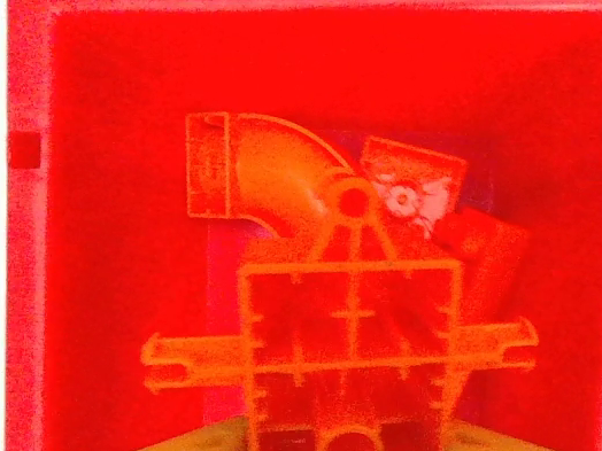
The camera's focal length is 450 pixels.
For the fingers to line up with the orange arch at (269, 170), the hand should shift 2.0 cm left.
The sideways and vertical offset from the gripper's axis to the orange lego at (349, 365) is 0.1 cm right and 2.8 cm up.
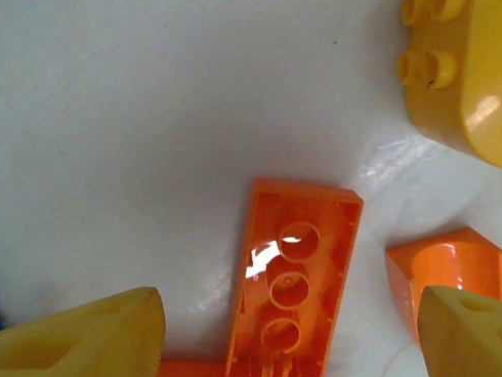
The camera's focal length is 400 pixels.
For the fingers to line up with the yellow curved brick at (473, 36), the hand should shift 4.1 cm right.
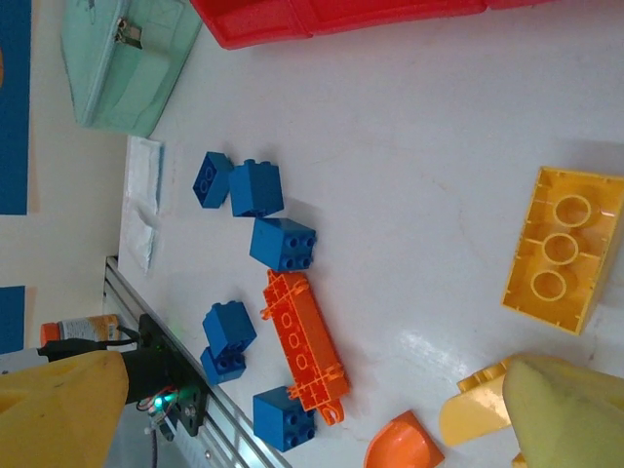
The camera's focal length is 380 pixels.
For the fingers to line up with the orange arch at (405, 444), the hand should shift 5.4 cm right.
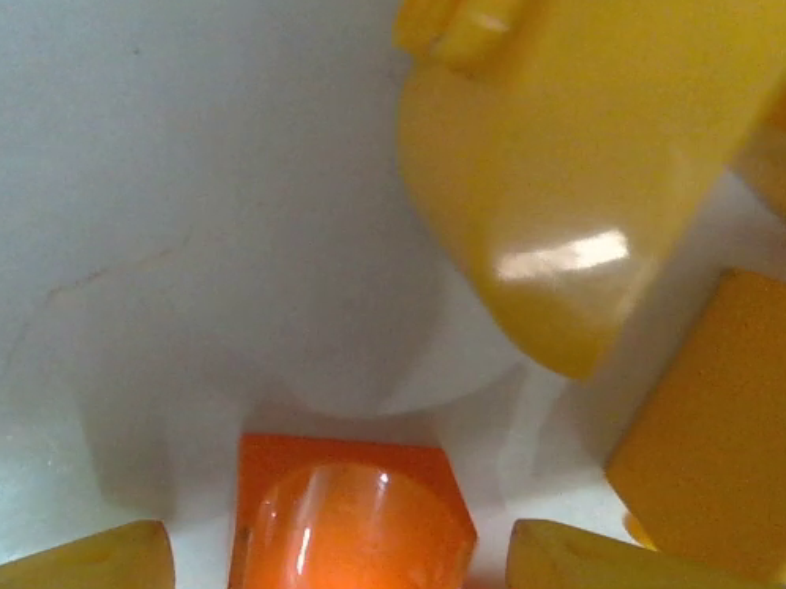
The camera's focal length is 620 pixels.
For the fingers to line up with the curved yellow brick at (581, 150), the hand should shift 1.7 cm right.
